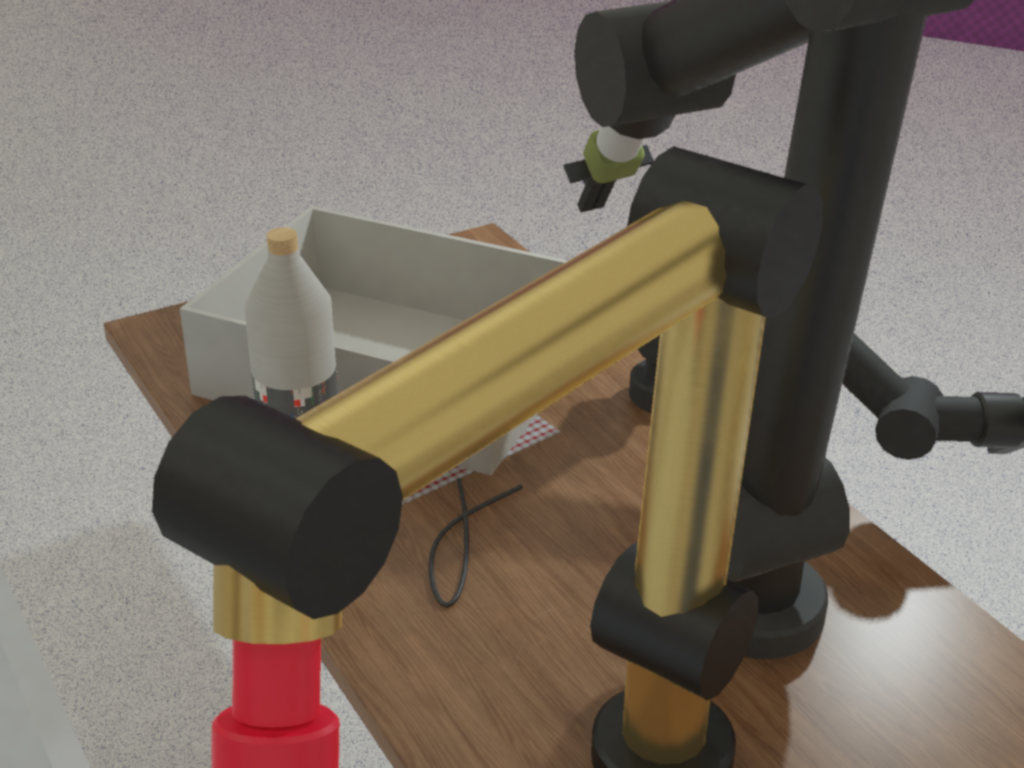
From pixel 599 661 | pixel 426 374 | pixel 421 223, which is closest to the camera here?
pixel 426 374

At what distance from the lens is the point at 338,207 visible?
3679 millimetres

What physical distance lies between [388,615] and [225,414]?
2.144ft

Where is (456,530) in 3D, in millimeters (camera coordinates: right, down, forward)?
(-59, 156, 1527)

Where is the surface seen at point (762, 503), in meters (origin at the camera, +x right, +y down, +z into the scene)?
(0.226, 0.108, 1.297)

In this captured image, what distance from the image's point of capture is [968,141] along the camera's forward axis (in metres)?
4.063

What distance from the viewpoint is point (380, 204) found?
369.6 centimetres

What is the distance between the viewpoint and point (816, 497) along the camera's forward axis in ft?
4.314

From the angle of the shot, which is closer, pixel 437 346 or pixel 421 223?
pixel 437 346

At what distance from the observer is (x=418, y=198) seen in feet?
12.228

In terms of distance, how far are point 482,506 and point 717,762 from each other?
1.447 feet

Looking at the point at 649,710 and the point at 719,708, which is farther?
the point at 719,708

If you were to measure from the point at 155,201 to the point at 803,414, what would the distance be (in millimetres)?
2779

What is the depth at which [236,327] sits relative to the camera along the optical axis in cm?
165.5

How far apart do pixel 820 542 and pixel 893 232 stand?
241.4cm

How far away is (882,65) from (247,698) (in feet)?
2.051

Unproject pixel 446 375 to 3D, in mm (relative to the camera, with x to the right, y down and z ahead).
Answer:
(-38, -5, 835)

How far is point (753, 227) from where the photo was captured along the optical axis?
93.7cm

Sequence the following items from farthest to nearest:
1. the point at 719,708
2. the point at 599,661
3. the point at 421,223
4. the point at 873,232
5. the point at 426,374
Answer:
the point at 421,223 → the point at 599,661 → the point at 719,708 → the point at 873,232 → the point at 426,374

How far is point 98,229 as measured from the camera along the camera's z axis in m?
3.566

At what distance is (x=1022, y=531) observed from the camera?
2592mm

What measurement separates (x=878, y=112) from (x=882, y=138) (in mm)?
24
